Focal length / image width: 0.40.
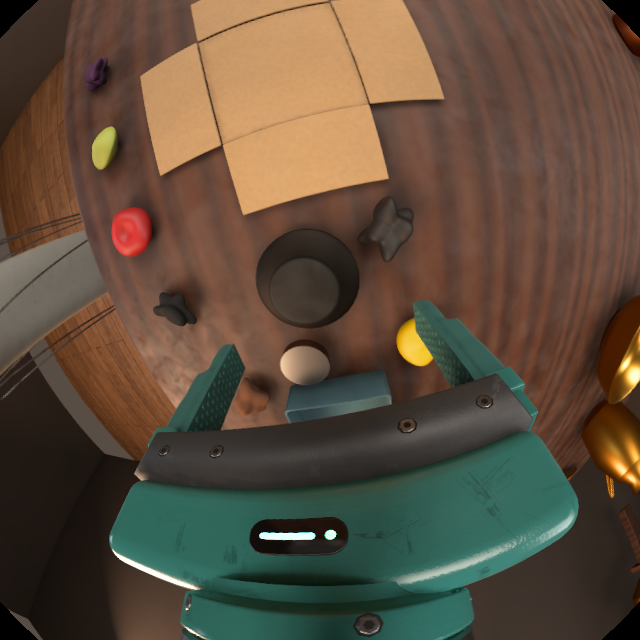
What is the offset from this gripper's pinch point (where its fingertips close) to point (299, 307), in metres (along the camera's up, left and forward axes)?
(0.022, 0.022, 0.091)

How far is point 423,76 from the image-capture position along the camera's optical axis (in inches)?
6.18

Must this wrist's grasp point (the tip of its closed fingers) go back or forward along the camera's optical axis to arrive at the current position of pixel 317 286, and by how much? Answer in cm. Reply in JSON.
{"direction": "forward", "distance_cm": 8.0}

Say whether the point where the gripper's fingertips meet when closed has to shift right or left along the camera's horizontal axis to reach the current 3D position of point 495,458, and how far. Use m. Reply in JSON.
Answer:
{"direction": "right", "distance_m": 0.033}

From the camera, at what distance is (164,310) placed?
0.843 feet

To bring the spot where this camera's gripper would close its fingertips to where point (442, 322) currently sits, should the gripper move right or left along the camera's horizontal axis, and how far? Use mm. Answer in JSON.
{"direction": "right", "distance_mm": 56}

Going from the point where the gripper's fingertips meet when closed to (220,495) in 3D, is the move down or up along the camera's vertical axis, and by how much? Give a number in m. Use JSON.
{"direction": "down", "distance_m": 0.030}

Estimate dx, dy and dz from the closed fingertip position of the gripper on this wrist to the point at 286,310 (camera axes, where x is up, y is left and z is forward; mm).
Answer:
(20, 35, 93)

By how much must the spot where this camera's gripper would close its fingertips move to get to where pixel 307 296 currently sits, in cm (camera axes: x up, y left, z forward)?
(3.2, 1.4, 8.5)

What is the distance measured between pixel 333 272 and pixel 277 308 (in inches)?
2.51

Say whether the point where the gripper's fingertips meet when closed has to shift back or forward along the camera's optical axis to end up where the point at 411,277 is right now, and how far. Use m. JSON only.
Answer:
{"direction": "forward", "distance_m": 0.113}

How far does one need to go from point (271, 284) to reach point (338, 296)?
6.3 centimetres

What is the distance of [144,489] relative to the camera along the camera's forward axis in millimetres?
48

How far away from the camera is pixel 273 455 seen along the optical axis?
56 millimetres

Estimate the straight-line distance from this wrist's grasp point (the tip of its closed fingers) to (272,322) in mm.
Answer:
156

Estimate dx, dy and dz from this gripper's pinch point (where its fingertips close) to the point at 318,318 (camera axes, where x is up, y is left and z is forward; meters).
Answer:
(0.012, 0.004, 0.095)

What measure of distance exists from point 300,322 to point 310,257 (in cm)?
6.5

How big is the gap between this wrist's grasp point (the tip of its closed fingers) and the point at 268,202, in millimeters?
156

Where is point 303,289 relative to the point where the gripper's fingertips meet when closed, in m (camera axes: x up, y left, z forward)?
(0.039, 0.018, 0.082)

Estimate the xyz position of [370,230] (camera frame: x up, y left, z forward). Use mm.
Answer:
(81, -46, 221)
